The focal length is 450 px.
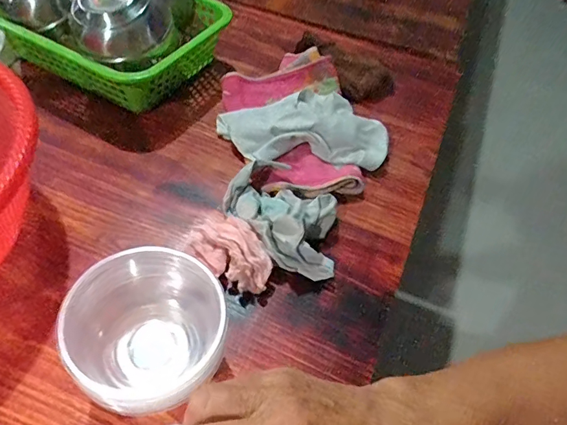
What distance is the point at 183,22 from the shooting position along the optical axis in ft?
2.071

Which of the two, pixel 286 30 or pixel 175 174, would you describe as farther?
pixel 286 30

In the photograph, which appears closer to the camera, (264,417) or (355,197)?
(264,417)

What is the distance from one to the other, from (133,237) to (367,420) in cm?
32.4

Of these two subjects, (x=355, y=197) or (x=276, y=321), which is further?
(x=355, y=197)

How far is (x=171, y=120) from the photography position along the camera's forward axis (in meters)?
0.592

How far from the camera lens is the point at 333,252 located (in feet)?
1.583

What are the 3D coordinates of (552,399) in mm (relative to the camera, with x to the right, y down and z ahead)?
(163, 113, 272)

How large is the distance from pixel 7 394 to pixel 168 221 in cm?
21.1

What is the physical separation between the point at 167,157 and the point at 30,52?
27.3cm

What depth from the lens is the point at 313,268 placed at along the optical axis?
1.472 ft

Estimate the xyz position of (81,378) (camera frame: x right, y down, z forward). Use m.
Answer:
(-0.132, 0.108, 0.293)

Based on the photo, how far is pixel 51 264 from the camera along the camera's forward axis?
1.466 feet

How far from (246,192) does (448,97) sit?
1.512 ft

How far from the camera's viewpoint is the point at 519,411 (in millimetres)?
263

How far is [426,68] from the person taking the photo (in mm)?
705

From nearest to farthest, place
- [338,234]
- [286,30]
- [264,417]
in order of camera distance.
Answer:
1. [264,417]
2. [338,234]
3. [286,30]

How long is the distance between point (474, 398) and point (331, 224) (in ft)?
0.816

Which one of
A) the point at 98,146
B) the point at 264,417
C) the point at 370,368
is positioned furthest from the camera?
the point at 98,146

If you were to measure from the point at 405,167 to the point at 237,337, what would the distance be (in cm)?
30.4

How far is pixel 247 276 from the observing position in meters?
0.430

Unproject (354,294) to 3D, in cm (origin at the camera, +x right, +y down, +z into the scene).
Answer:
(7.2, 8.3, 45.7)

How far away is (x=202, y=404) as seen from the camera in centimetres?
21.8
